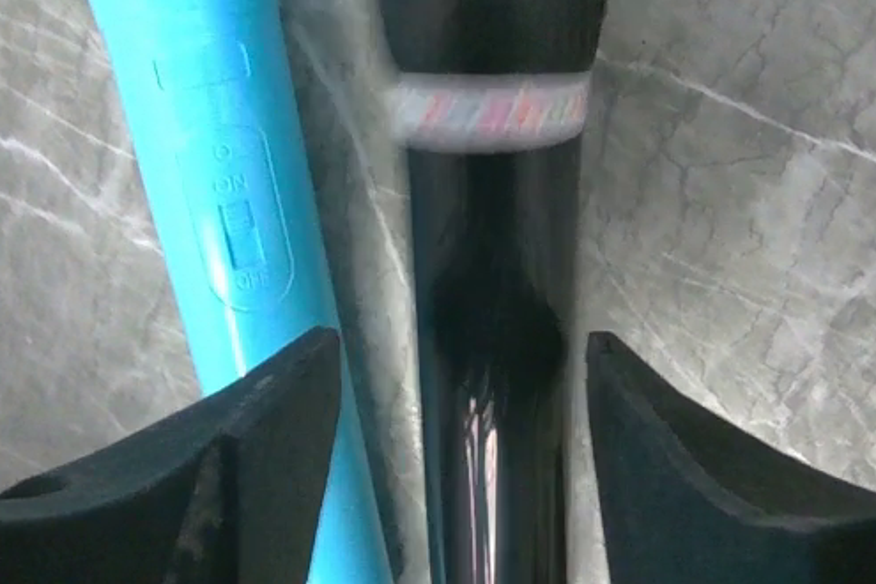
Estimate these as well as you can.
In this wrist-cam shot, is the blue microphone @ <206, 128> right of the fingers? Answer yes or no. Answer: no
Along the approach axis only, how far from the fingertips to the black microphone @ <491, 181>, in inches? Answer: 0.5 in
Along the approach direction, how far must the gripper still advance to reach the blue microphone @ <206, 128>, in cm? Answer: 3.4 cm
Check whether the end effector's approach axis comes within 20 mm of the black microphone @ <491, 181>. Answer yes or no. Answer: no
